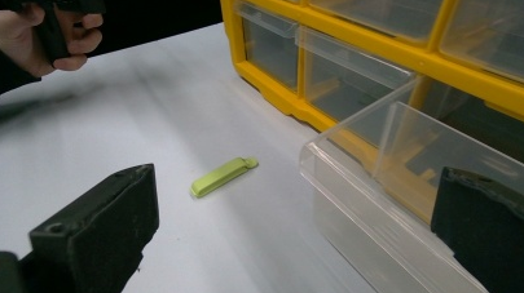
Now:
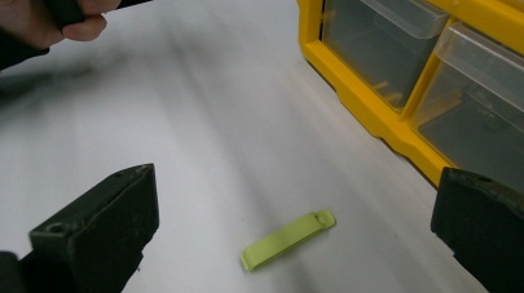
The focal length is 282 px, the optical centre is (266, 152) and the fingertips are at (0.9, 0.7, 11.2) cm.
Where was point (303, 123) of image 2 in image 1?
[237, 113]
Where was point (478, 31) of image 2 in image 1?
[315, 29]
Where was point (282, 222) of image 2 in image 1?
[219, 165]
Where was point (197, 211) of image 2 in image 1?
[158, 170]
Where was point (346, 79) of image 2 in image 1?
[264, 80]
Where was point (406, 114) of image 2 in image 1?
[300, 92]
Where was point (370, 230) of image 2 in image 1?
[282, 166]
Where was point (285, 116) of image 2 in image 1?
[224, 111]
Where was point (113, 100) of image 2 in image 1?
[92, 113]
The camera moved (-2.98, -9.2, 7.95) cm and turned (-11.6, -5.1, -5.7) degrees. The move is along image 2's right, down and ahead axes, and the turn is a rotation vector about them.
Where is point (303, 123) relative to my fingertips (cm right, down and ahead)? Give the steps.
In image 1: (237, 113)
Lens distortion: small
Without the rotation = (237, 113) rotated by (11.6, 5.1, 5.7) degrees = (269, 51)
Shift in y = 51 - 123 = -72 px
Pixels from centre = 51 - 152 = -101 px
Depth = (focal length * move down - pixels from centre * move ahead) / shift = (282 * (-9.2) - (-101) * 7.95) / (-72) = (-2594.4 - (-802.95)) / (-72) = -1791.45 / (-72) = 24.9 cm
Right of the camera = (x - centre x) * depth / focal length = (303 - 266) * 24.9 / 282 = 3.3 cm
Down from the camera = (y - centre y) * depth / focal length = (123 - 152) * 24.9 / 282 = -2.6 cm
Offset = (right, down, depth) - fingertips = (3.3, -2.6, 24.9) - (0.9, 0.7, 11.2) = (2.4, -3.3, 13.7) cm
Between the fingers? no
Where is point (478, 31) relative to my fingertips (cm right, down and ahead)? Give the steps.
In image 1: (315, 29)
Lens distortion: small
Without the rotation = (315, 29) rotated by (11.6, 5.1, 5.7) degrees = (366, -43)
Shift in x = 366 - 478 = -112 px
Pixels from centre = 366 - 266 = 100 px
Depth = (focal length * move right - pixels from centre * move ahead) / shift = (282 * (-2.98) - 100 * 7.95) / (-112) = (-840.36 - 795) / (-112) = -1635.36 / (-112) = 14.6 cm
Right of the camera = (x - centre x) * depth / focal length = (478 - 266) * 14.6 / 282 = 11.0 cm
Down from the camera = (y - centre y) * depth / focal length = (31 - 152) * 14.6 / 282 = -6.3 cm
Offset = (right, down, depth) - fingertips = (11.0, -6.3, 14.6) - (0.9, 0.7, 11.2) = (10.1, -7.0, 3.4) cm
Between the fingers? no
